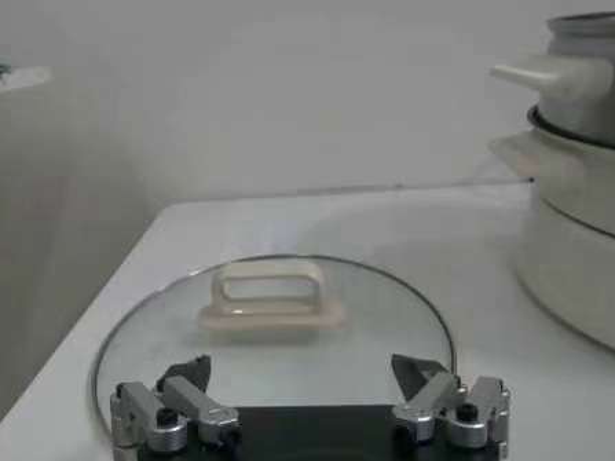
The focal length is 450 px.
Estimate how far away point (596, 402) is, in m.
0.29
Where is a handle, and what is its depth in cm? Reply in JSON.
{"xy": [570, 77], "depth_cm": 27.7}
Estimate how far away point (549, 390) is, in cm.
30.3
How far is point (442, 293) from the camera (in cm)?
41.6
